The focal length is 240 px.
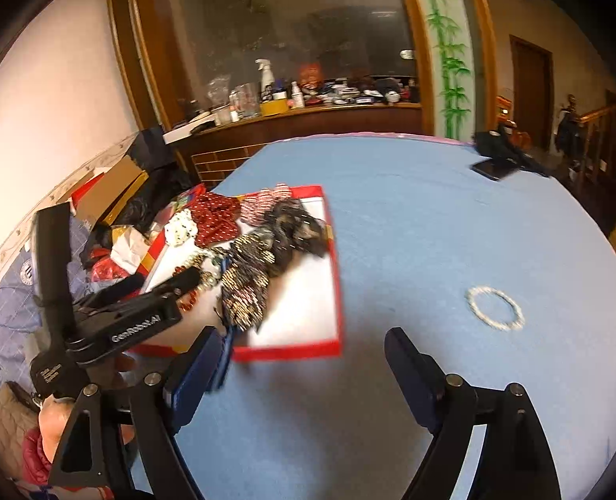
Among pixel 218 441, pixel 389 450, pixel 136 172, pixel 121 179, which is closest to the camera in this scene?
pixel 389 450

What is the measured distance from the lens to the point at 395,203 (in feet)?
1.16

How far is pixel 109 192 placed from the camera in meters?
0.76

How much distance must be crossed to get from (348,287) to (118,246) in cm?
87.2

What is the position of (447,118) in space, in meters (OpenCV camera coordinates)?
(0.567, -0.542, 0.761)

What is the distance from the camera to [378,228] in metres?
0.31

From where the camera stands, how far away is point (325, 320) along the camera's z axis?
8.53 inches

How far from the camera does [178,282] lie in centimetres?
15.6

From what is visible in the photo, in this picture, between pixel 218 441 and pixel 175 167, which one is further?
pixel 175 167

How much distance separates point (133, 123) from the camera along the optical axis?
1193 millimetres

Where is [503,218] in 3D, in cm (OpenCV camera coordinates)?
(30.6, -5.4, 28.6)

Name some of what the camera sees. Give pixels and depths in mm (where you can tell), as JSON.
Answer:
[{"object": "loose white pearl bracelet", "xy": [494, 307]}, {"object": "cluttered wooden counter", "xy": [298, 113], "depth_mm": 786}, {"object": "red-rimmed white tray", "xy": [307, 326], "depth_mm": 215}, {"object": "dark beaded hair clip", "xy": [247, 279], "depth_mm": 204}]

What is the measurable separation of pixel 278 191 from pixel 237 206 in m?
0.07

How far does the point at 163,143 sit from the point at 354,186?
121.1 cm

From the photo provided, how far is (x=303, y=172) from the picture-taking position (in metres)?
0.49

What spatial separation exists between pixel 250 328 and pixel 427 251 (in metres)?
0.22

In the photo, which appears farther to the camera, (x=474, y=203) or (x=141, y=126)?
(x=141, y=126)

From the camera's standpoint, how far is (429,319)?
198mm
